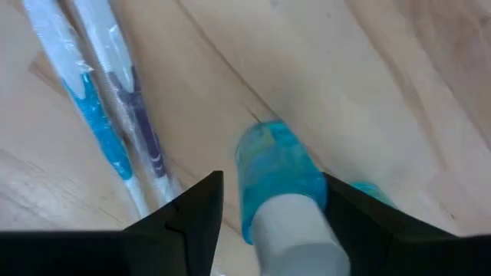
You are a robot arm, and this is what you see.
Looking at this image, is the toothbrush at (54,29) placed to the right or the left of the bottle at (287,230)?
left
Direction in the image for moving the bottle at (287,230) to the toothbrush at (54,29)? Answer up or down.
up
quick depth q: does the bottle at (287,230) need to go farther from the cam or closer to the cam to get to the toothbrush at (54,29)?
farther
